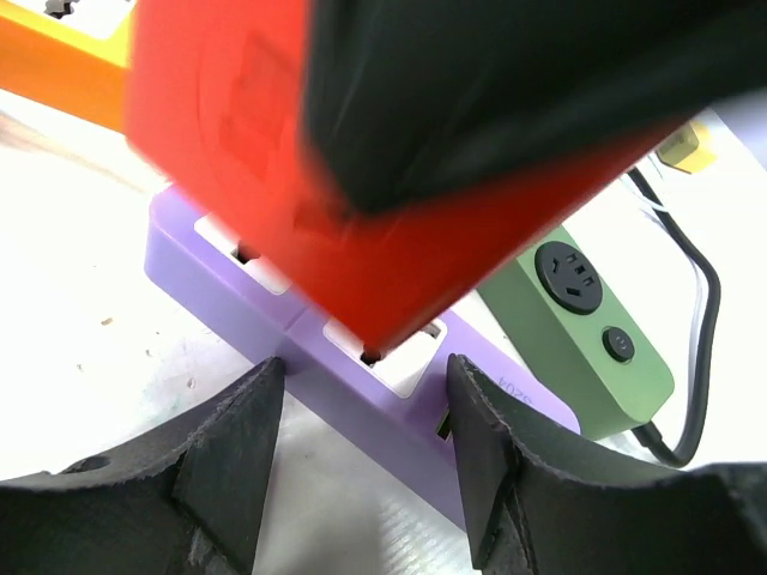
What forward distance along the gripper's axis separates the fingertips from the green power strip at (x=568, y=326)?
35 millimeters
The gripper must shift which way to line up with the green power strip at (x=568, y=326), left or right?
Right
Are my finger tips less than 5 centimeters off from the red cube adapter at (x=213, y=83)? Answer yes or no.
No
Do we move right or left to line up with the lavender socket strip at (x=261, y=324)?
Left
